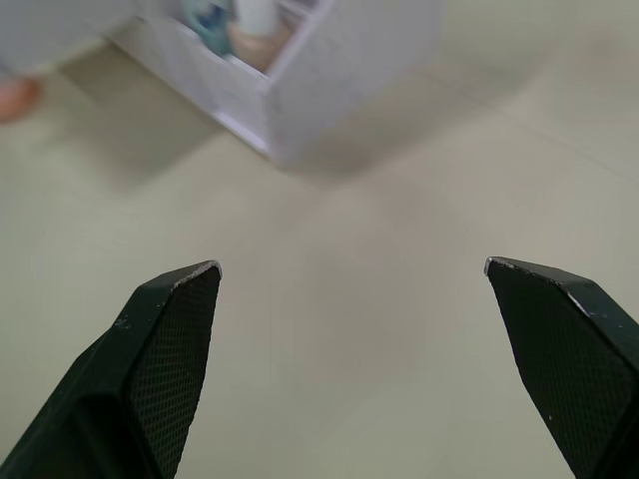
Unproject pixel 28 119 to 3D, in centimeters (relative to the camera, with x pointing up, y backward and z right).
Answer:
(9.2, -30.0, -22.5)

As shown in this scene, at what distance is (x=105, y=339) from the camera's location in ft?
0.201

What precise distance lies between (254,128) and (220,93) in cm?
3.6

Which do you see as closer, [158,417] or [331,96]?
[158,417]

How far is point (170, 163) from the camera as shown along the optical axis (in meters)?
0.276

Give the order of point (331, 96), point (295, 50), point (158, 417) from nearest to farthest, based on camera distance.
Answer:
point (158, 417) → point (295, 50) → point (331, 96)

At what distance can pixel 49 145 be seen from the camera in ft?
0.937

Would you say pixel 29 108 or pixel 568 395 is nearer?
pixel 568 395

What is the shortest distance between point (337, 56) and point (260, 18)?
0.054 metres

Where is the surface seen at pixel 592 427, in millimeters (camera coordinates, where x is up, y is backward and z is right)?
(-31, -64, 45)

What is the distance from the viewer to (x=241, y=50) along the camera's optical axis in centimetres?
24.2

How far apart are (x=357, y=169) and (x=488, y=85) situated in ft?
0.460

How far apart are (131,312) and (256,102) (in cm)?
20.1

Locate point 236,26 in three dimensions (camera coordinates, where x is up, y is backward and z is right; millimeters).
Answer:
(128, -237, -51)

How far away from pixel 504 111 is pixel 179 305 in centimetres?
30.2

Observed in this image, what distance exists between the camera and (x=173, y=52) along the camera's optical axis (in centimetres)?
28.2

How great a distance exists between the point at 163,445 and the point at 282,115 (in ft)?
0.699

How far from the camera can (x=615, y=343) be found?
2.35 inches

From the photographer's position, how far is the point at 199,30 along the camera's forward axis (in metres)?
0.257

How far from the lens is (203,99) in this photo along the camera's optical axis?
296mm

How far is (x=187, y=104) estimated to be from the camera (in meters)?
0.308

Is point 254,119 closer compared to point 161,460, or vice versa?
point 161,460

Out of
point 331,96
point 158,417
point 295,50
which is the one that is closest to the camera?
point 158,417
